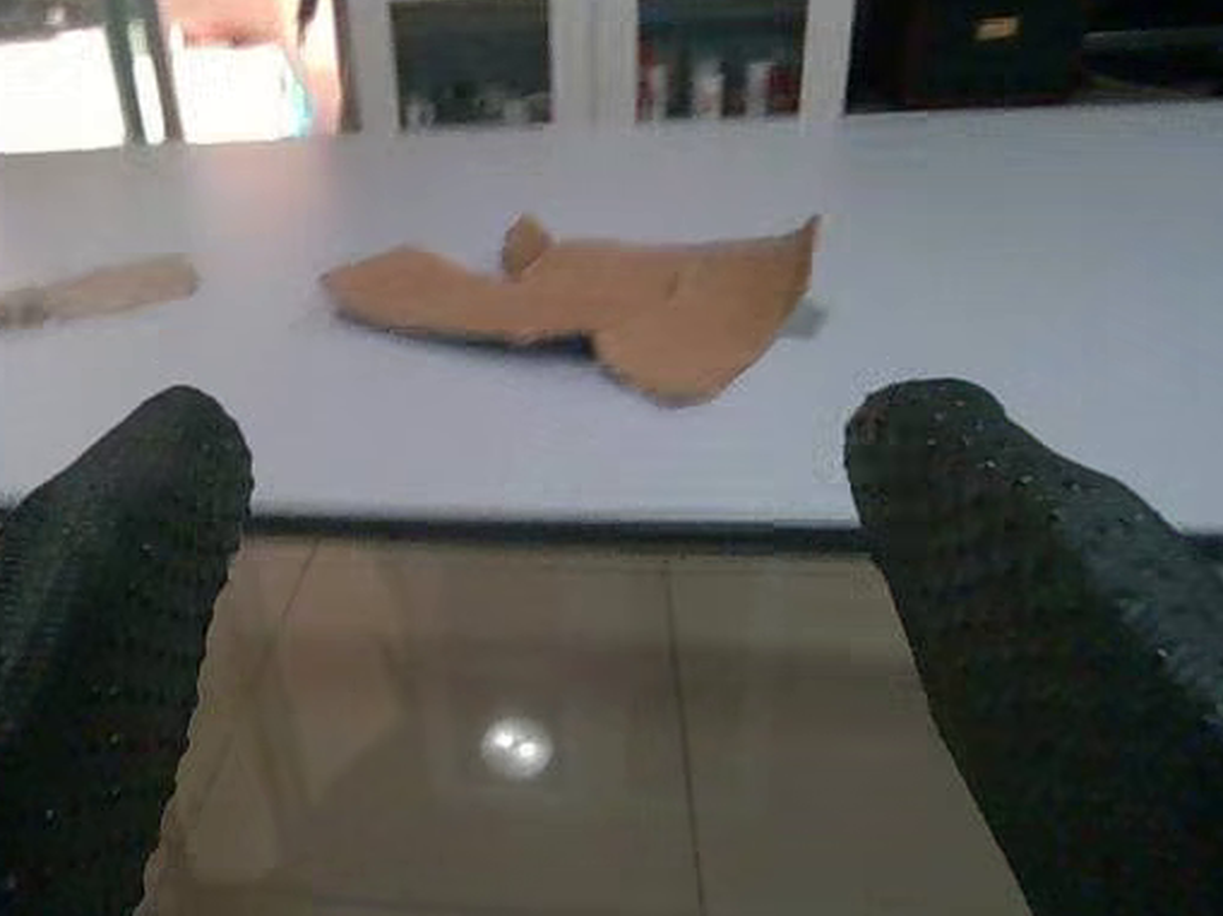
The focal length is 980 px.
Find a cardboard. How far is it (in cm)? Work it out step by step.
Location: (676, 318)
Edges: (339, 310), (791, 310)
Size in the image = 791 − 339 = 452 px
Physical size ≈ 21.9 cm
Distance = focal length × physical size / size in the image = 980 × 21.9 / 452 = 47.5 cm
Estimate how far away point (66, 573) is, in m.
0.067
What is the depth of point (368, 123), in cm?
135.3
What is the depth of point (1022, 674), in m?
0.073
